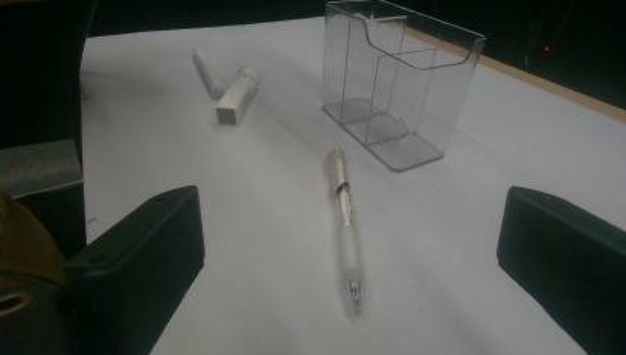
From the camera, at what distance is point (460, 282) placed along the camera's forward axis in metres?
0.191

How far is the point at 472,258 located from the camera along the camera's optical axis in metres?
0.205

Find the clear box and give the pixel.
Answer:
[401, 79]

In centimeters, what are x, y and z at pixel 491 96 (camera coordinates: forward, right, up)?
(39.5, 21.5, 9.7)

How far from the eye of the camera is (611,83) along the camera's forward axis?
5.004 ft

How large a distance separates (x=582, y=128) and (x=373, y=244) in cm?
29.3

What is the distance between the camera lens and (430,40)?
269 millimetres

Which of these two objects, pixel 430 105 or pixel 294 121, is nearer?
pixel 430 105

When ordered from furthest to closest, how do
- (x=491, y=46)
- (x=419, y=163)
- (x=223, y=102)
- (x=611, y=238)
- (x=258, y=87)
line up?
(x=491, y=46)
(x=258, y=87)
(x=223, y=102)
(x=419, y=163)
(x=611, y=238)

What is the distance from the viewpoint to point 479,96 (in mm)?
394

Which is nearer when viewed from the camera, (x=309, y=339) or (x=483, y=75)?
(x=309, y=339)

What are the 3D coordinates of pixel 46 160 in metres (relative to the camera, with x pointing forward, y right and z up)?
(1.351, -1.090, 0.069)

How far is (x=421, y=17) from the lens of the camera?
0.272 metres

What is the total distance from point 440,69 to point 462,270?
0.426ft

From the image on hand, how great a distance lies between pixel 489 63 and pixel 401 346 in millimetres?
520

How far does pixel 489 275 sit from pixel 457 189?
0.257 feet

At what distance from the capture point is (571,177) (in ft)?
0.907

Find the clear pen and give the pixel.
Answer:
(343, 224)

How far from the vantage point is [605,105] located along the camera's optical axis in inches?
16.94
